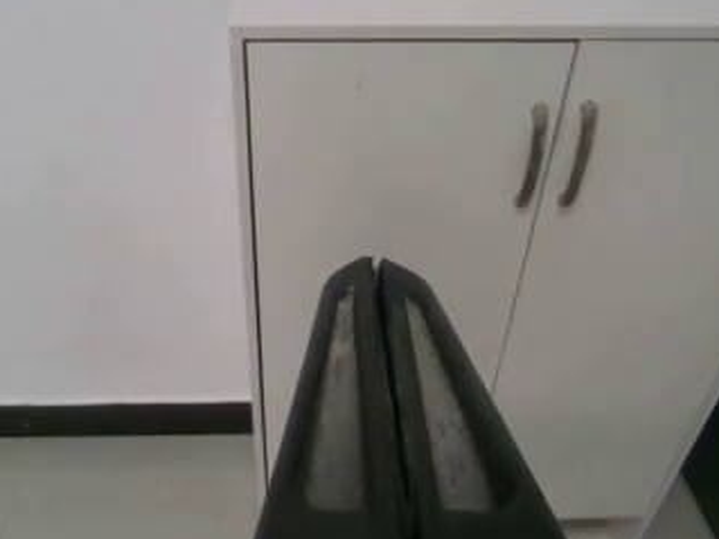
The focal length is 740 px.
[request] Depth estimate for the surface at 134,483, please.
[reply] 1177 mm
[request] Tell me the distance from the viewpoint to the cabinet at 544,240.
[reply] 709 mm
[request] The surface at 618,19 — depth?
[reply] 593 mm
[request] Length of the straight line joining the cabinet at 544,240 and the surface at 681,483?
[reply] 744 mm
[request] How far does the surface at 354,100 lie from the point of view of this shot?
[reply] 596 mm
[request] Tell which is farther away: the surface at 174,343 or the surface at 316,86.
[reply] the surface at 174,343
